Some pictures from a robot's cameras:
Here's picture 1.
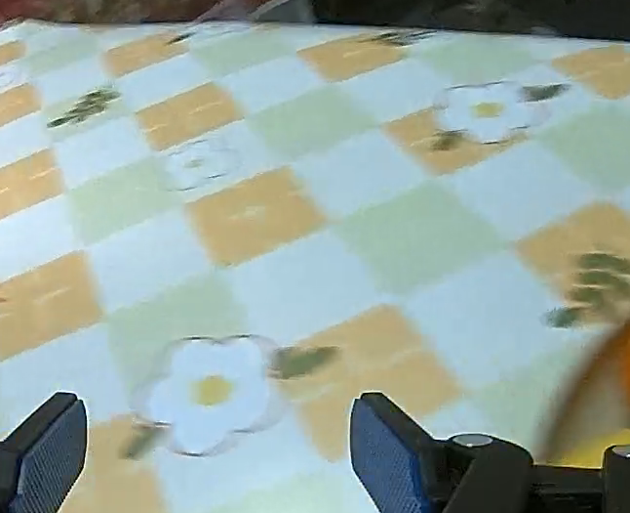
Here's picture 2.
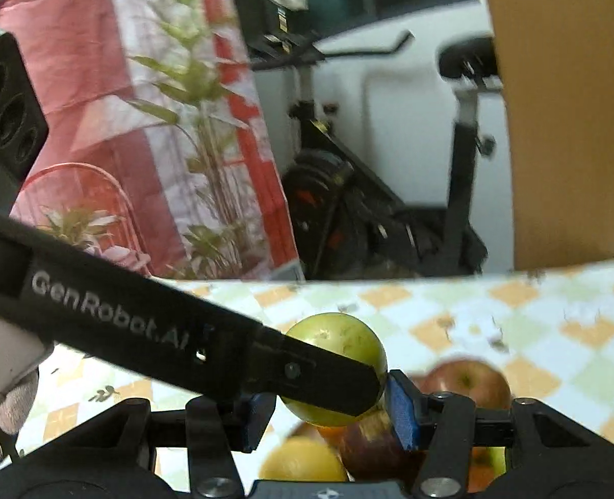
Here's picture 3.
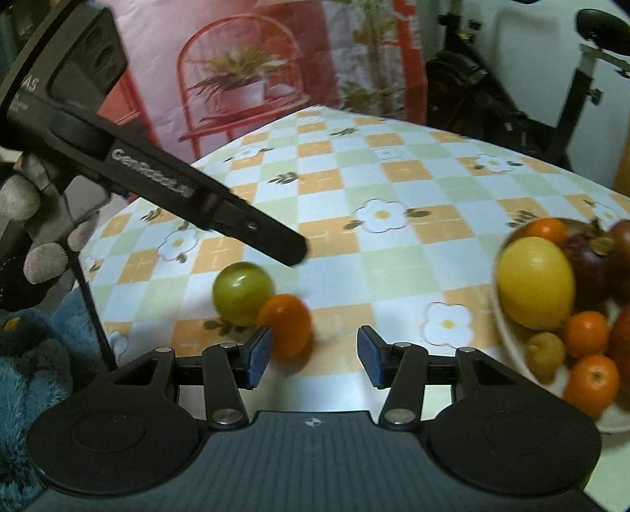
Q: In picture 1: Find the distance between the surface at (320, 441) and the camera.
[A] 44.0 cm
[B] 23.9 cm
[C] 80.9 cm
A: [B] 23.9 cm
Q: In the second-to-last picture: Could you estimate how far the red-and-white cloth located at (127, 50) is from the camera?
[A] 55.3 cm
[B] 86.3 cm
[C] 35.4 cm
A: [B] 86.3 cm
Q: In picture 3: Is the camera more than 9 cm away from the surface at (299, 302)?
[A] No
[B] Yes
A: [B] Yes
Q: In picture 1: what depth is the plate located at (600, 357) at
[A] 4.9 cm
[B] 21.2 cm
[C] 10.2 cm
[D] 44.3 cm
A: [B] 21.2 cm
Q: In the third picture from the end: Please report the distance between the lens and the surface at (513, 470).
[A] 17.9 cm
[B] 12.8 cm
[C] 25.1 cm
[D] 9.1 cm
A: [D] 9.1 cm
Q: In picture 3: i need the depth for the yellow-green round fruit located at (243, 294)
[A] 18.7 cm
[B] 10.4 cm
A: [A] 18.7 cm
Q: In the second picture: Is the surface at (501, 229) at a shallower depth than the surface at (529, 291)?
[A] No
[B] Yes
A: [A] No
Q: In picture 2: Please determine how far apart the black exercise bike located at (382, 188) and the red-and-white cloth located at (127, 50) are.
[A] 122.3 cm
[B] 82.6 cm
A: [B] 82.6 cm
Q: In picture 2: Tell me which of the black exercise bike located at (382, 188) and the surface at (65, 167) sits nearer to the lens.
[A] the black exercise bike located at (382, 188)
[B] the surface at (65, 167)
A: [B] the surface at (65, 167)
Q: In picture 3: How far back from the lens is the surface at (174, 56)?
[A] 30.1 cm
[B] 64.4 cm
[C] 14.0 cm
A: [B] 64.4 cm
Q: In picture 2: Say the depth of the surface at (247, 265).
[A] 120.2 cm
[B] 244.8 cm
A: [A] 120.2 cm
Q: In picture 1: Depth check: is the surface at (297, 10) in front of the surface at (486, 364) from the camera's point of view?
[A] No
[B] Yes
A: [A] No
